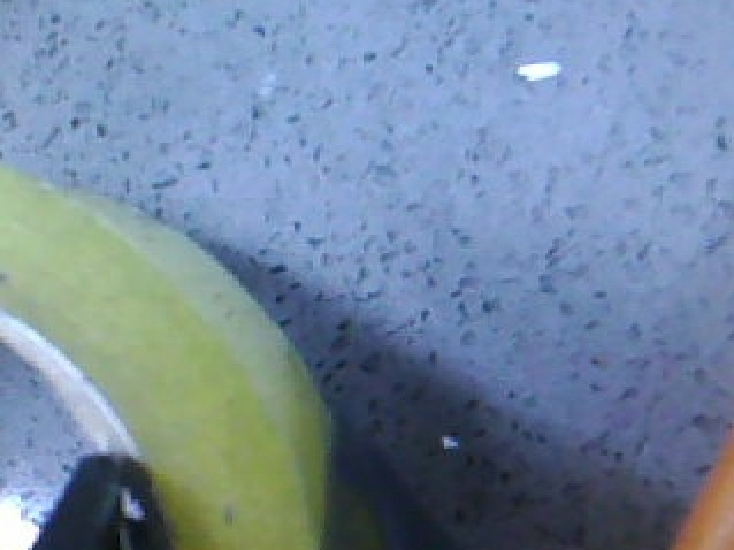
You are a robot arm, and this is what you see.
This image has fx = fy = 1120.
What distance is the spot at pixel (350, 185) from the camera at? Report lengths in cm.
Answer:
approximately 20.7 centimetres
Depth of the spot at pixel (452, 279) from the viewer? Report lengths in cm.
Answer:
approximately 20.3 centimetres
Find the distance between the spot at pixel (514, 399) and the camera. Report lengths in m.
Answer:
approximately 0.198 metres
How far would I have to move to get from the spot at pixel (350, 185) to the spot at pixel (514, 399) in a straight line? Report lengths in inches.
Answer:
approximately 1.9 inches
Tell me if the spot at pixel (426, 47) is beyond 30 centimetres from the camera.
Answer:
no
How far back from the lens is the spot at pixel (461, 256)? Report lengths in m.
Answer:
approximately 0.204 metres
